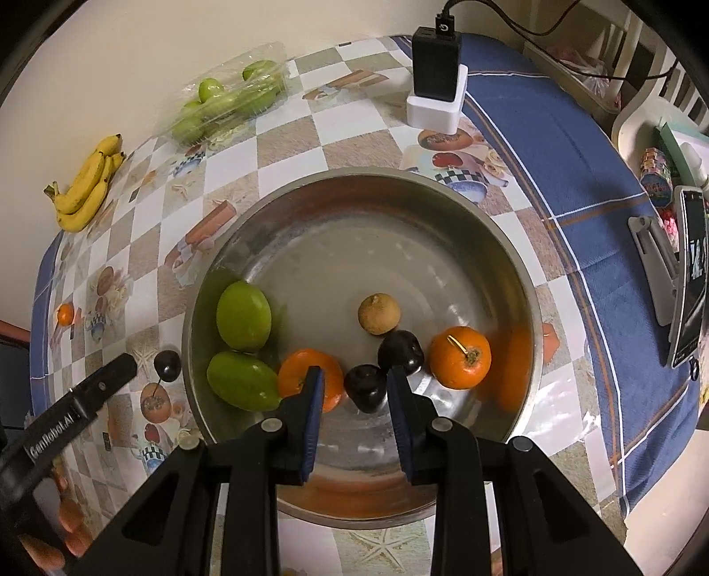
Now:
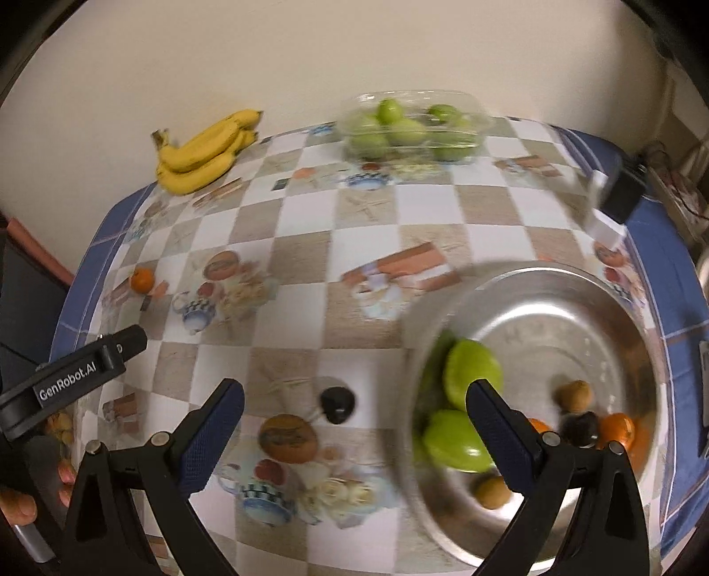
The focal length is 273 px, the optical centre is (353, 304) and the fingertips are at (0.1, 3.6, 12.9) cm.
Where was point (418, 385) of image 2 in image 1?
[192, 336]
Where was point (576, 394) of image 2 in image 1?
[366, 311]
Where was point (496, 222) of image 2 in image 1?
[290, 155]
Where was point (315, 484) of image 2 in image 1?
[175, 436]
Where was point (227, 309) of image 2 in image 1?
[110, 314]
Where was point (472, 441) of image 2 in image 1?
[235, 380]
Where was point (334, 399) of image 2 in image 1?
[163, 361]
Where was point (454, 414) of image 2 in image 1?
[224, 355]
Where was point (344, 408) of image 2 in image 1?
[169, 367]
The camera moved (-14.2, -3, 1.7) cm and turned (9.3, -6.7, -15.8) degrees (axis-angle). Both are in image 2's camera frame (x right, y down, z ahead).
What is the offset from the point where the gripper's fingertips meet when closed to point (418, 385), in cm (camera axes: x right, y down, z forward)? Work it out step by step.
Match in image 1: (192, 336)
Lens distortion: too large to triangulate
Depth by eye ≈ 16.5 cm
Right of the camera ≈ 4.2 cm
Down from the camera ≈ 5.2 cm
Offset = (right, down, depth) − fingertips = (4.2, 5.2, 16.5) − (0.1, 3.6, 12.9) = (4.1, 1.6, 3.6) cm
Between the fingers? no
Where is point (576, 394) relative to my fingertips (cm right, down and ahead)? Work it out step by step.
Match in image 1: (366, 311)
Lens distortion: too large to triangulate
Depth by eye ≈ 14.1 cm
Right of the camera ≈ 16.3 cm
Down from the camera ≈ 6.5 cm
Offset = (right, down, depth) − fingertips = (16.3, 6.5, 14.1) − (0.1, 3.6, 12.9) = (16.2, 2.9, 1.2) cm
Between the fingers? no
